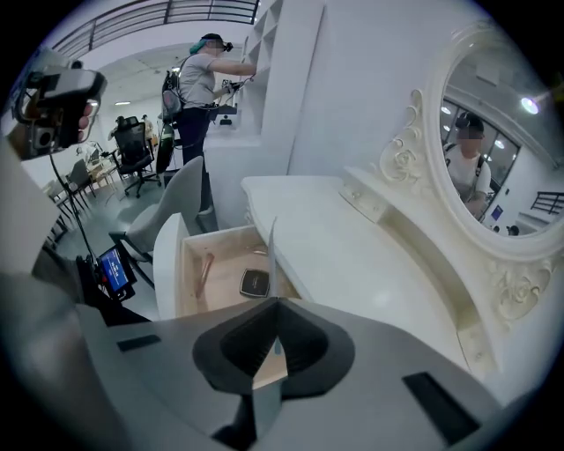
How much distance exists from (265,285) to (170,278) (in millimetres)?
198

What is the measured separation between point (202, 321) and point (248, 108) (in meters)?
1.652

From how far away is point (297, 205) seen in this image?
33.8 centimetres

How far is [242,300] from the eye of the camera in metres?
0.279

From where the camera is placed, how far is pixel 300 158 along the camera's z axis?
845mm

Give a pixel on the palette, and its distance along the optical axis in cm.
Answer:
(255, 283), 29.8 cm

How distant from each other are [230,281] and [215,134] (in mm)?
1328

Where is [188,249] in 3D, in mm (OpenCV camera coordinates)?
(-223, 48, 287)

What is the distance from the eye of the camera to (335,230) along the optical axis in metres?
0.291

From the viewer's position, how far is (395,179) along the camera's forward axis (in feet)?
1.086

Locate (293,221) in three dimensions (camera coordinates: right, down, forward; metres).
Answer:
(0.030, -0.019, 0.289)

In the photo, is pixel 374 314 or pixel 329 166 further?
pixel 329 166

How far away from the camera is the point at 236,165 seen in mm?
839

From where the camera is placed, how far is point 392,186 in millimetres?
343

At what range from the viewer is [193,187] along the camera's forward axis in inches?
18.75

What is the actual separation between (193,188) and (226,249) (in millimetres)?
333

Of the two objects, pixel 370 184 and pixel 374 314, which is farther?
pixel 370 184

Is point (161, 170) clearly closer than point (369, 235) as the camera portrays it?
No
